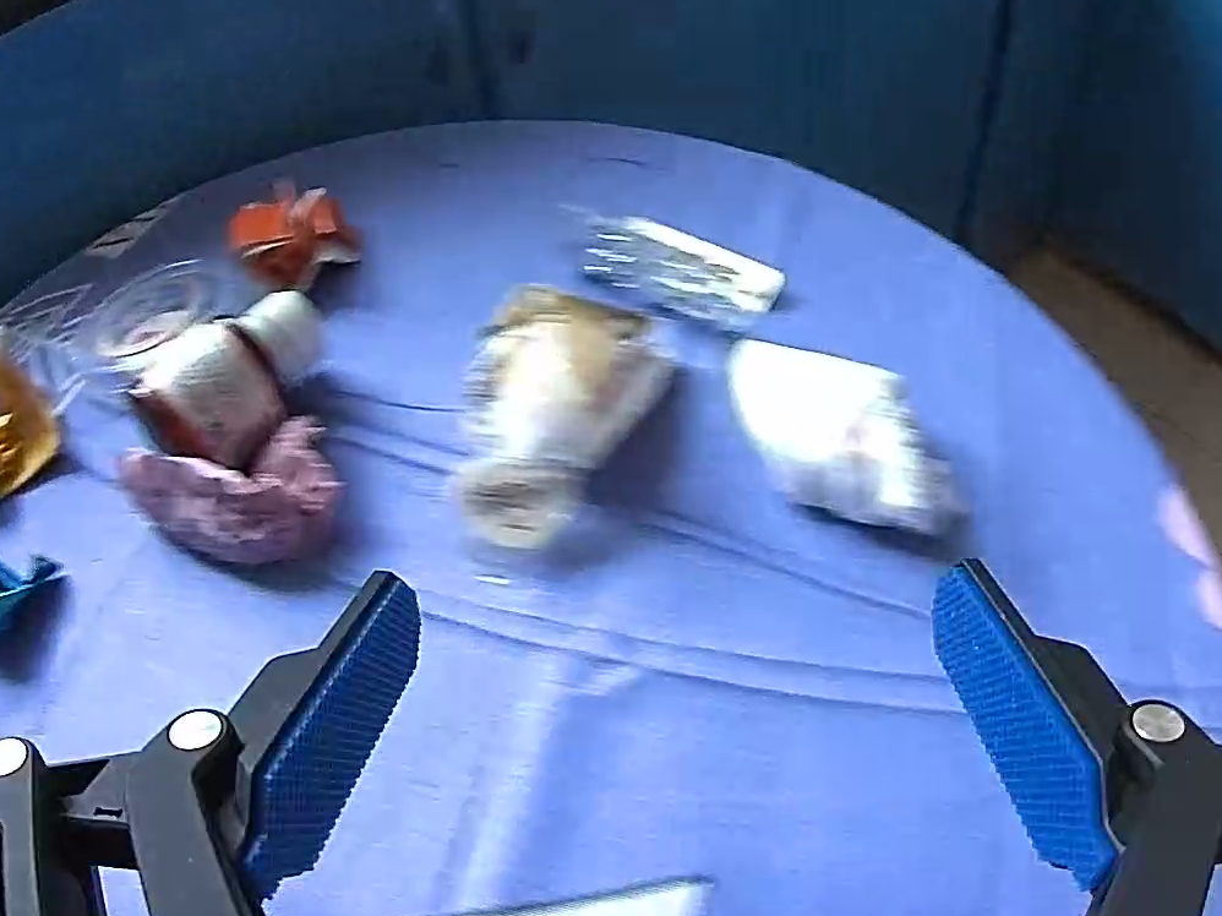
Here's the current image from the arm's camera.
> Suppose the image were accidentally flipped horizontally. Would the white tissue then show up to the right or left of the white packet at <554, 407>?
left
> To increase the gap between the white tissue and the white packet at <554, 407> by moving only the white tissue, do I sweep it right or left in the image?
right
